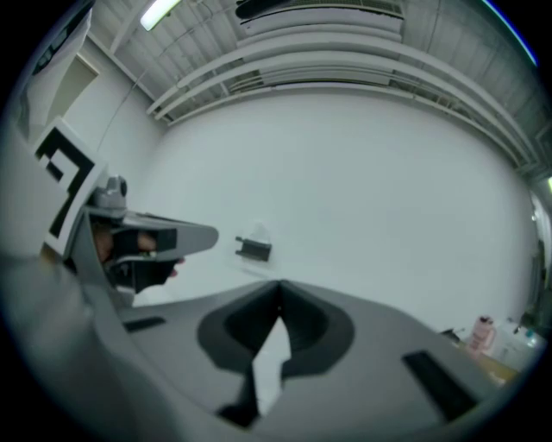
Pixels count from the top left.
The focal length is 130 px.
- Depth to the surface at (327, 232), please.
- about 61.7 centimetres
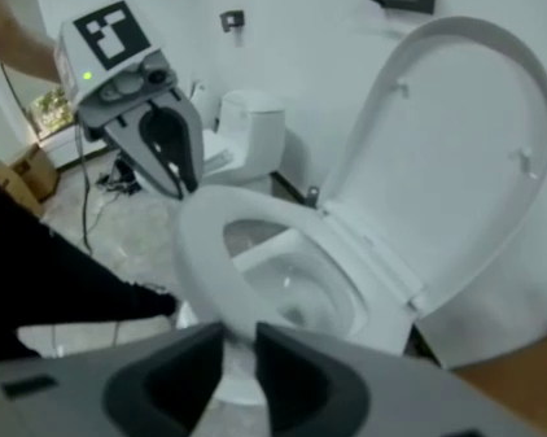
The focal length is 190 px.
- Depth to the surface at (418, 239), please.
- about 39.0 centimetres
